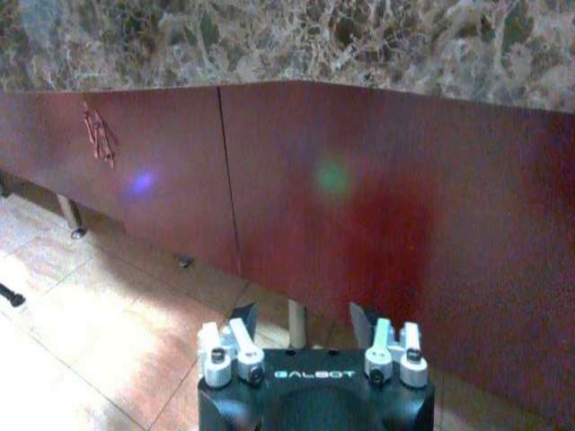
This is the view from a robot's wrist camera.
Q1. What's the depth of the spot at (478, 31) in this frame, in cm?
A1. 30.1 centimeters

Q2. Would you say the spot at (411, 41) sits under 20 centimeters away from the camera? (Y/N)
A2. N

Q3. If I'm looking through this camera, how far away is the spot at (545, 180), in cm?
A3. 36.3 centimeters

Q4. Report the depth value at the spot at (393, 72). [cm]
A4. 35.2 centimeters

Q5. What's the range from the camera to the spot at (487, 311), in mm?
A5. 464 millimeters

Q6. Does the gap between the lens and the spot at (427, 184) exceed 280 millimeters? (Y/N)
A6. Y

